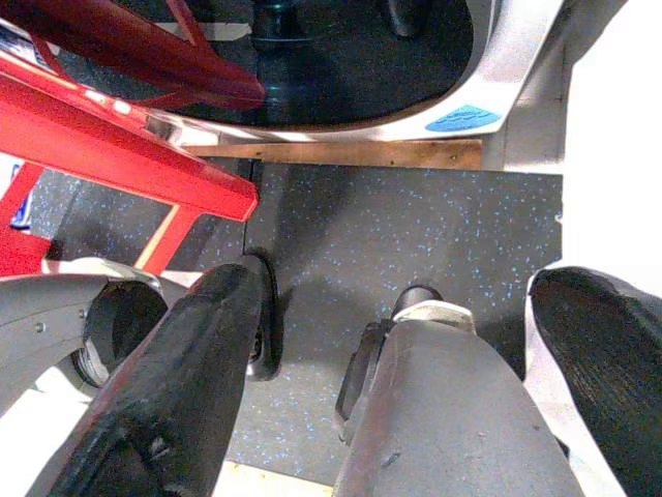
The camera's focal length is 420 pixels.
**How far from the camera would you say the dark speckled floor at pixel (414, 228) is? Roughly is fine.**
About 60 centimeters from the camera.

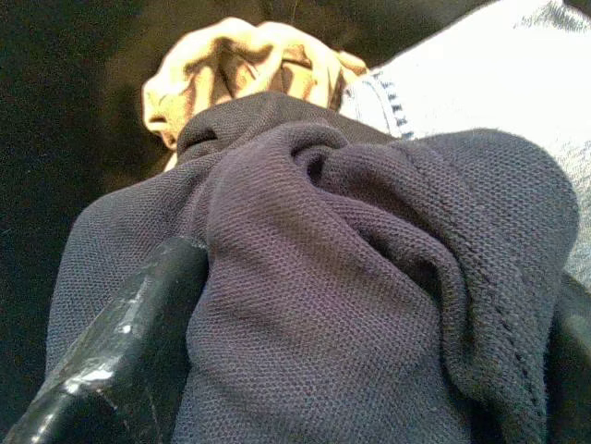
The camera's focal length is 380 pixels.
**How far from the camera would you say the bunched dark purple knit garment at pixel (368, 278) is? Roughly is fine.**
About 6 centimeters from the camera.

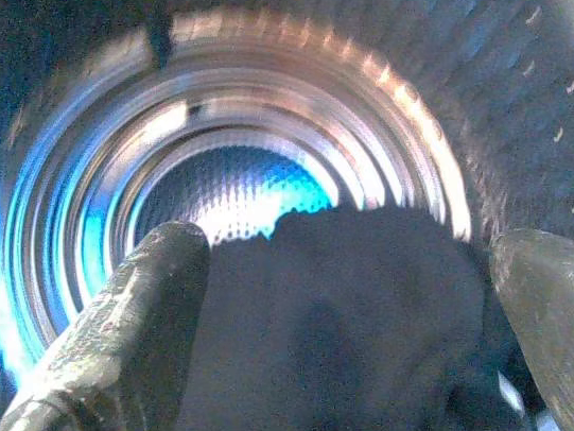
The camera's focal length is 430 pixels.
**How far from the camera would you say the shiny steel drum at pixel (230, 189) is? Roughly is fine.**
About 57 centimeters from the camera.

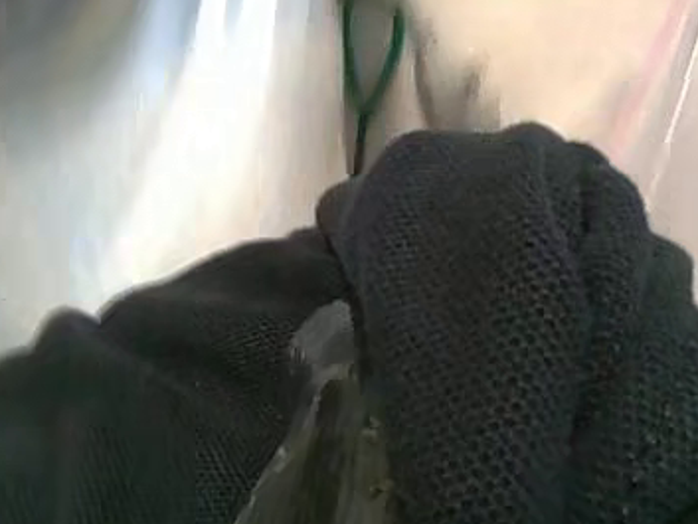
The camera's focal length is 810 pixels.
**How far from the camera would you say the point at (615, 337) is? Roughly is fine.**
About 7 centimeters from the camera.

